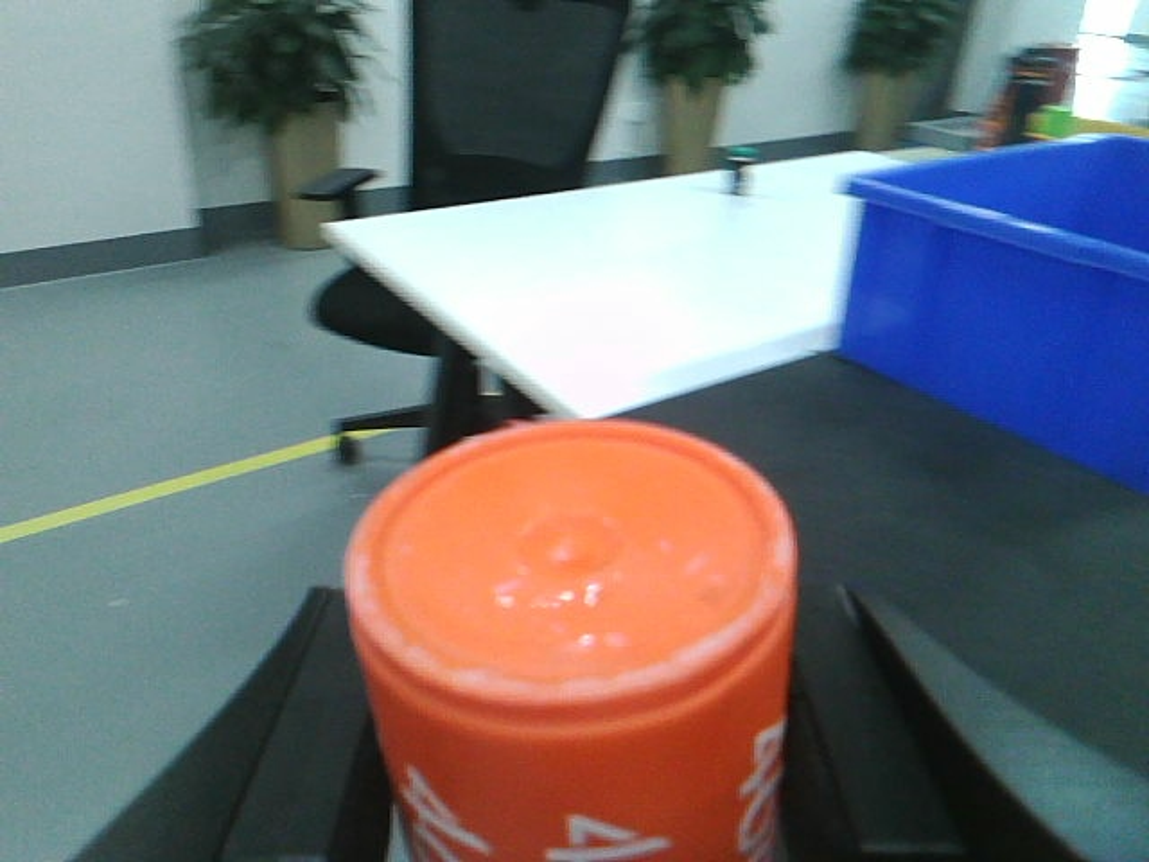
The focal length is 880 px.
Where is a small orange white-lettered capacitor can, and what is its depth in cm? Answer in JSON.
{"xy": [571, 575], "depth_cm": 8.7}
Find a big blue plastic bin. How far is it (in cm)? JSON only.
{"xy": [1006, 290], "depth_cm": 70.7}
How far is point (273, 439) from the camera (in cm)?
243.4
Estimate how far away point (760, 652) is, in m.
0.080
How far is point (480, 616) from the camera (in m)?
0.083
